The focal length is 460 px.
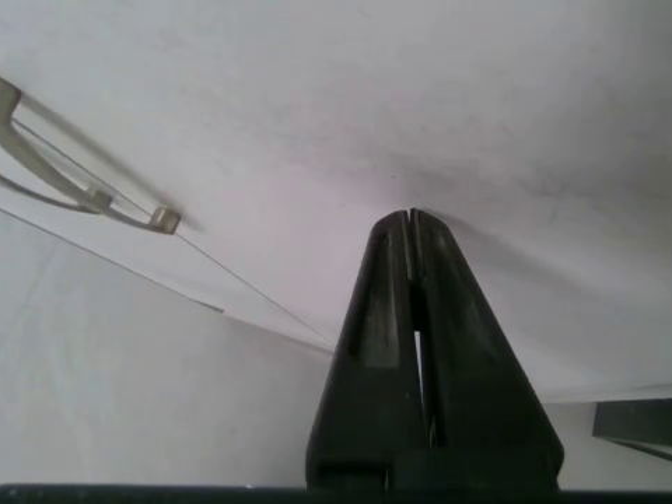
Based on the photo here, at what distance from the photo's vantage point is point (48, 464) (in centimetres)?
100.4

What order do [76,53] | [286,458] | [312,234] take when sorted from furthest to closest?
[286,458] > [312,234] > [76,53]

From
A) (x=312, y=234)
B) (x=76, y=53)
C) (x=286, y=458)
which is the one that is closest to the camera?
(x=76, y=53)

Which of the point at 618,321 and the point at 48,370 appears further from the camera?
the point at 48,370

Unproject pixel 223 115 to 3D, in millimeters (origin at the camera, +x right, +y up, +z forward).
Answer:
(-33, 40, 138)

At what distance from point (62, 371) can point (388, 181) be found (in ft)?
3.74

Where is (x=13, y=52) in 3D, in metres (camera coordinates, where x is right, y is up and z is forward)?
(-0.104, 0.065, 0.157)

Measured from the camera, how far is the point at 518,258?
0.492ft

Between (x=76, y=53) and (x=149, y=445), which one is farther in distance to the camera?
(x=149, y=445)

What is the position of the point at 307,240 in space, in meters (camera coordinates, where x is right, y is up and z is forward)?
(-0.013, 0.006, 0.224)

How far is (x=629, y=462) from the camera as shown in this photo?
79.7 cm

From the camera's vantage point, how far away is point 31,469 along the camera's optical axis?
3.307ft

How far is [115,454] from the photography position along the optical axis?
98.2 centimetres

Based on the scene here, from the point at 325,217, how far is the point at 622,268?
0.352 ft

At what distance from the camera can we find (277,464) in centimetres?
91.8

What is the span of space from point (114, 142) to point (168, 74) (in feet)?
0.26

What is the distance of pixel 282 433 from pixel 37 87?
86.9 cm

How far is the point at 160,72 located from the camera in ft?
0.43

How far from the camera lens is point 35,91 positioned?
178 mm

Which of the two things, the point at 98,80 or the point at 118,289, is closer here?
the point at 98,80

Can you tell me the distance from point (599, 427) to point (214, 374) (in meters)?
0.75

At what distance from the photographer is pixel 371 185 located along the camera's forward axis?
0.14 meters

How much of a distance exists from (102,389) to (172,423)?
0.18 m
